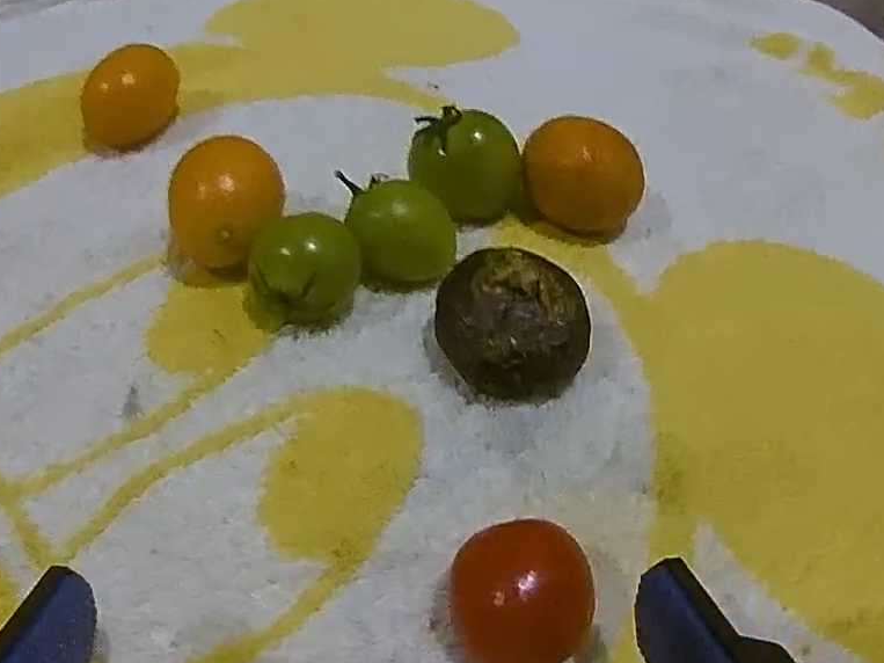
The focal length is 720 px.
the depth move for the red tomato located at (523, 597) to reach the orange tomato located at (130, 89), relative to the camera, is farther
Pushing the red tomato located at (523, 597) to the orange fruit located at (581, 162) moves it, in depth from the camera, farther
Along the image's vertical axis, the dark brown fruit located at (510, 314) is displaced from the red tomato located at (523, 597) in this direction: up.
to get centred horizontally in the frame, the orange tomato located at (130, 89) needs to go right.
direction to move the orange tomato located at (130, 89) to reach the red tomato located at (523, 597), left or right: right
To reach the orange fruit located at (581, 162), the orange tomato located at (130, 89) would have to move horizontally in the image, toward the right.
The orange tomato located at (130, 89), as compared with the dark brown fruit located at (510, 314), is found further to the left in the image.
